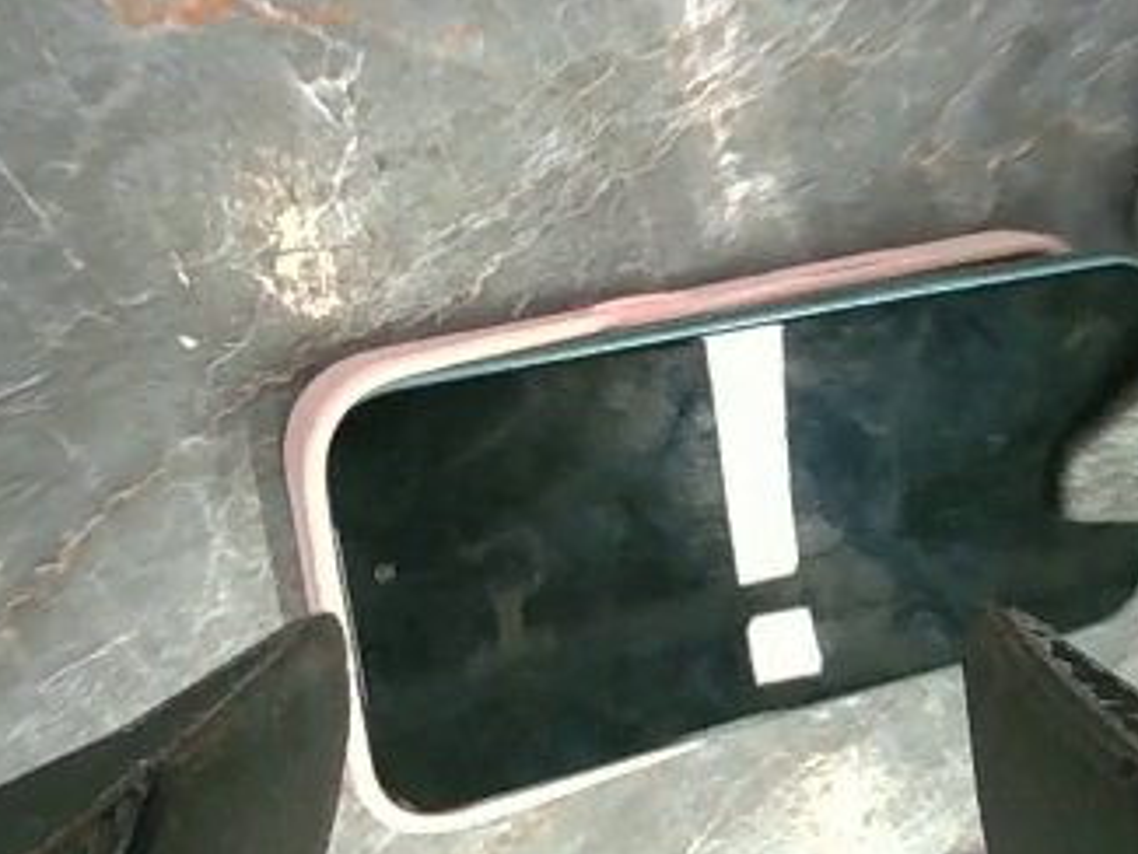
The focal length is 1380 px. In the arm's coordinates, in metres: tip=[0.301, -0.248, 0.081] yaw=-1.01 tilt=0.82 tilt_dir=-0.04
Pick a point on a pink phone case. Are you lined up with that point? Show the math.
Pink phone case: at (376, 369)
Where the gripper would land, going straight down: (444, 528)
Gap right in the picture ≈ -0.008 m
Gap up in the picture ≈ 0.024 m
Picture right, in the arm's axes = (cos(yaw), sin(yaw)) = (cos(-1.01), sin(-1.01)) = (0.532, -0.847)
Picture up, in the arm's axes = (-sin(yaw), cos(yaw)) = (0.847, 0.532)
Move = gap right · picture right + gap up · picture up = -0.008 · (0.532, -0.847) + 0.024 · (0.847, 0.532) = (0.016, 0.020) m
Target = tip + move = (0.301, -0.248) + (0.016, 0.020) = (0.317, -0.228) m
Distance to move = √(0.016² + 0.020²) = 0.026 m
Lined up (within 0.02 m)? 0.026 ≥ 0.02, so no
